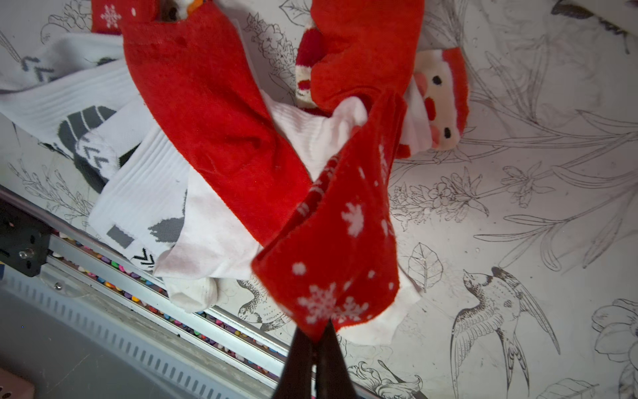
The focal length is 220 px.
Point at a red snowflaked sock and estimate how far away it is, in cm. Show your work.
Pixel: (187, 63)
Opposite edges: (174, 145), (262, 101)
Apparent size = sqrt((262 - 174)**2 + (145 - 101)**2) = 98 px
Real size ~ 7.6 cm
Depth = focal length * real size / apparent size = 220 * 7.6 / 98 = 17.1 cm
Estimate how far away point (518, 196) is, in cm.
20.3
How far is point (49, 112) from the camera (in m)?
0.19
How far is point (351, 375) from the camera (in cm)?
26.0
